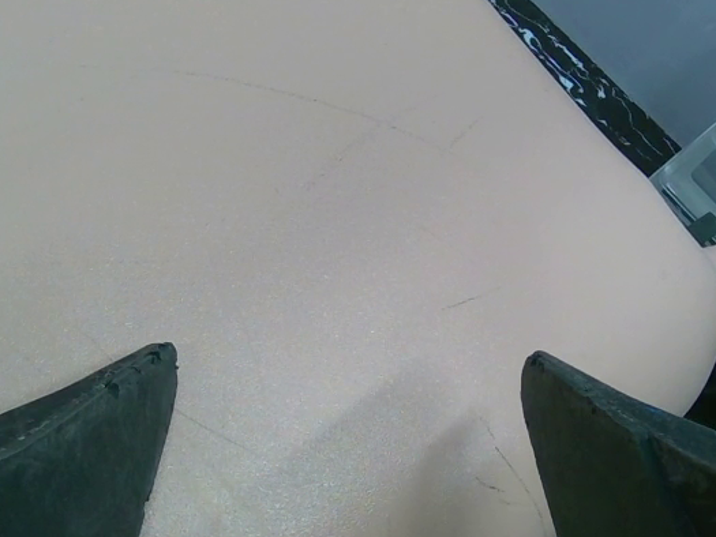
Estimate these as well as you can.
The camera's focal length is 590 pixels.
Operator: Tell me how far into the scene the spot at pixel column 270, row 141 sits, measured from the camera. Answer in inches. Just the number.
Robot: 7.6
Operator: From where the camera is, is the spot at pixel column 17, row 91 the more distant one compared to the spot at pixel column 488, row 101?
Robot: No
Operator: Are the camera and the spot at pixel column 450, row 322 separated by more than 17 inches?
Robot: No
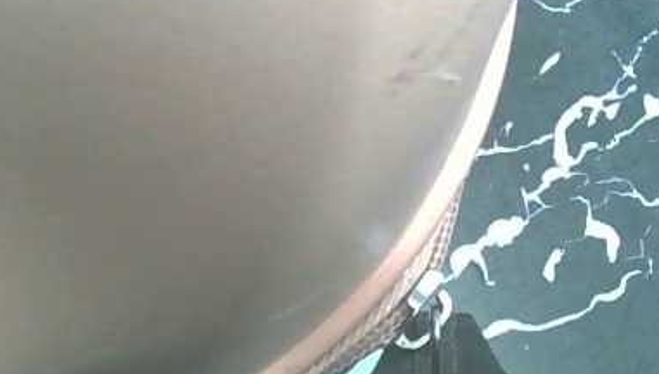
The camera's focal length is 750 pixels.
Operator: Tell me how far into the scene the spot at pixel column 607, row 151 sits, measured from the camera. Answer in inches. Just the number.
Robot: 9.7
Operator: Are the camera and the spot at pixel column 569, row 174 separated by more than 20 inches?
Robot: No
